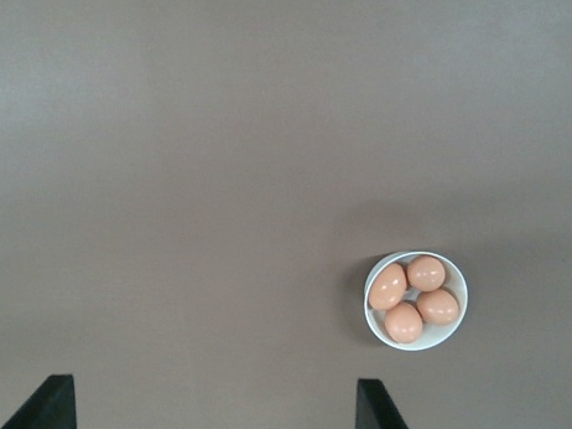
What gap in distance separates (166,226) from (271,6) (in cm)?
27.3

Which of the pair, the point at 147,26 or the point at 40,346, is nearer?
the point at 147,26

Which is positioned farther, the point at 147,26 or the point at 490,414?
the point at 490,414

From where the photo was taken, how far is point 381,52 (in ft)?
1.775

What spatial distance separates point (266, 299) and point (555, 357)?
380 mm

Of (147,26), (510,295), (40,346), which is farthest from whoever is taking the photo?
(510,295)

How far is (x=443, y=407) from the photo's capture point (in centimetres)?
63.6

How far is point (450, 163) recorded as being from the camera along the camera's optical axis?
573mm

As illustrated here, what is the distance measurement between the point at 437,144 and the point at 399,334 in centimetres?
22.3

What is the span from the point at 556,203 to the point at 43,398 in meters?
0.613

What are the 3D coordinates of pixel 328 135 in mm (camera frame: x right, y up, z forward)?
(48, 90, 554)

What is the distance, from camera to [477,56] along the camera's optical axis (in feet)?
1.811

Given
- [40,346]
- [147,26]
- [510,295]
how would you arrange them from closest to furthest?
[147,26], [40,346], [510,295]

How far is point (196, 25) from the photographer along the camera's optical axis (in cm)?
51.6

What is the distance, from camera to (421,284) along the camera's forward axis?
0.551 metres

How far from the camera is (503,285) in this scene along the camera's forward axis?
61.0 centimetres

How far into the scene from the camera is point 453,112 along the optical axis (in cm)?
56.2

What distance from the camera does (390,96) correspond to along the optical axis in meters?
0.551

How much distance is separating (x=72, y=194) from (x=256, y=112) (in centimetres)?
23.3

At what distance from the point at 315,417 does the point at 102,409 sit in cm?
27.3

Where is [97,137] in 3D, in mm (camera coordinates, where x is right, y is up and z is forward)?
(-214, 88, 529)

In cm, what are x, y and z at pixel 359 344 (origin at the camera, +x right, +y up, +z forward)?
(9.1, -16.2, 60.8)
